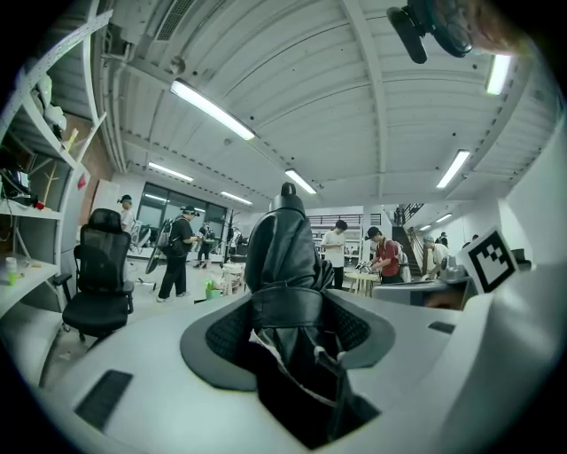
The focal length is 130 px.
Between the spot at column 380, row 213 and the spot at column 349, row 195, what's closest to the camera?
the spot at column 349, row 195
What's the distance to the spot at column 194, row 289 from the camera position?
roughly 220 centimetres
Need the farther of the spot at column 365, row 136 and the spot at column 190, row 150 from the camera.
the spot at column 190, row 150
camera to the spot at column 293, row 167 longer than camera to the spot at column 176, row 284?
yes
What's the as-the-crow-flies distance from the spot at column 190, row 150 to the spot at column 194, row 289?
roughly 303 centimetres
